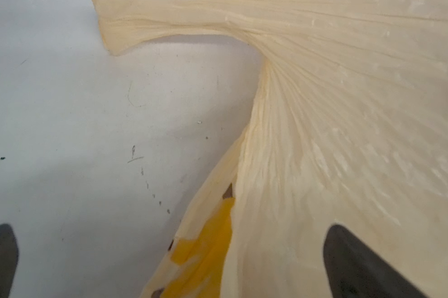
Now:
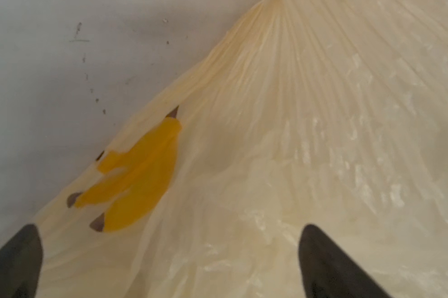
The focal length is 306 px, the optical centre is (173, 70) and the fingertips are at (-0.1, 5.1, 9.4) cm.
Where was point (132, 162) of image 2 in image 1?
[204, 248]
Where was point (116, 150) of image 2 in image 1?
[184, 238]
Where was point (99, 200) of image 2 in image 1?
[182, 294]
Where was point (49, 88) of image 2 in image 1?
[119, 202]
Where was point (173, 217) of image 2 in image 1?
[256, 294]
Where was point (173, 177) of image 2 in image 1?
[235, 243]
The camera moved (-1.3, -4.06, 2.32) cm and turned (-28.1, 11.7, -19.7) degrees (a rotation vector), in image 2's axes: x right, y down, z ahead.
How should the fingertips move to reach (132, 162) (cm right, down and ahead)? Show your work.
Match in image 1: (204, 248)
Lens distortion: small
Corrected for the turn = (204, 248) rotated by (28.1, -11.7, 19.7) degrees = (111, 74)
Disparity in y = 74 - 162 = -88 px
Pixels from centre = 74 - 70 = 4 px
Depth = (focal length * move down - pixels from centre * move ahead) / disparity = (306 * (-4.06) - 4 * 2.32) / (-88) = (-1242.36 - 9.28) / (-88) = -1251.64 / (-88) = 14.2 cm
Right of the camera ~ -1.9 cm
Down from the camera ~ 4.0 cm
From the fingertips = (right, down, depth) - fingertips = (-1.9, 4.0, 14.2) - (-0.1, 5.1, 9.4) = (-1.8, -1.1, 4.8) cm
Between the fingers? no
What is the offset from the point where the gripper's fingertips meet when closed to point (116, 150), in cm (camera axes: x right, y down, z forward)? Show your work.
Match in image 1: (184, 238)
Lens distortion: small
Corrected for the turn = (184, 238) rotated by (28.1, -11.7, 19.7) degrees = (96, 62)
Disparity in y = 62 - 150 = -88 px
Pixels from centre = 62 - 70 = -8 px
Depth = (focal length * move down - pixels from centre * move ahead) / disparity = (306 * (-4.06) - (-8) * 2.32) / (-88) = (-1242.36 - (-18.56)) / (-88) = -1223.8 / (-88) = 13.9 cm
Right of the camera ~ -2.6 cm
Down from the camera ~ 3.4 cm
From the fingertips = (right, down, depth) - fingertips = (-2.6, 3.4, 13.9) - (-0.1, 5.1, 9.4) = (-2.5, -1.7, 4.5) cm
Between the fingers? no
